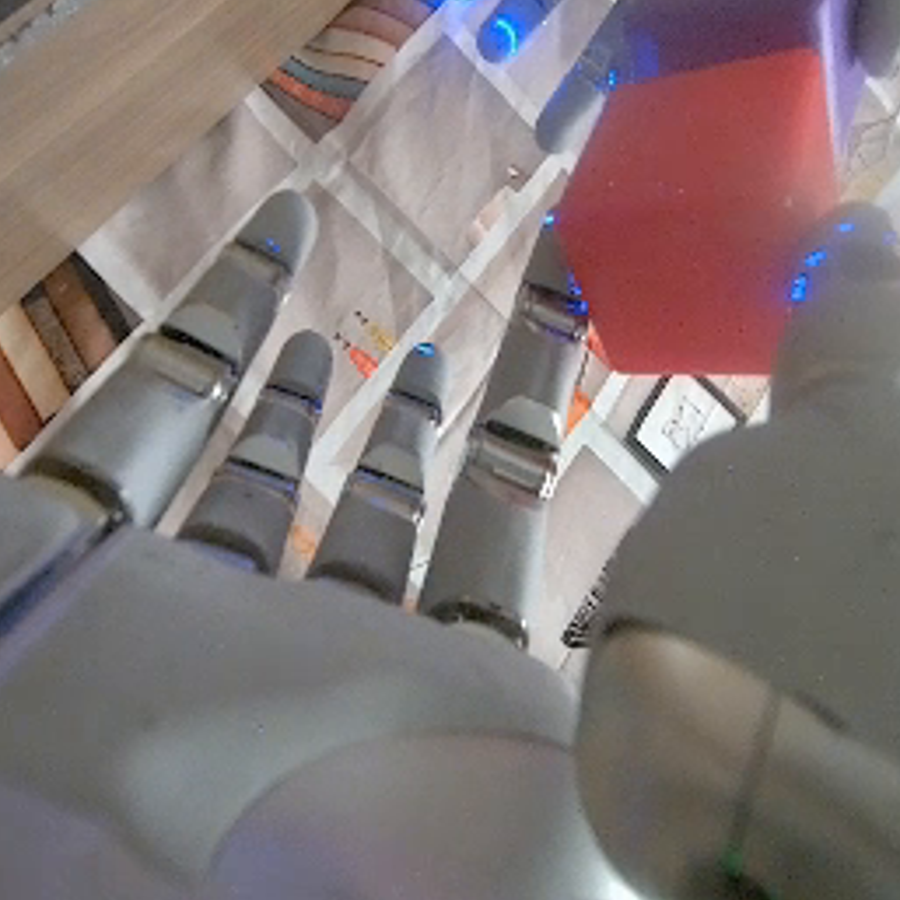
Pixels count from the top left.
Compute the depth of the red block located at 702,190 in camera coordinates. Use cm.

~12.3 cm

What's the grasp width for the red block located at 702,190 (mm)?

~43 mm

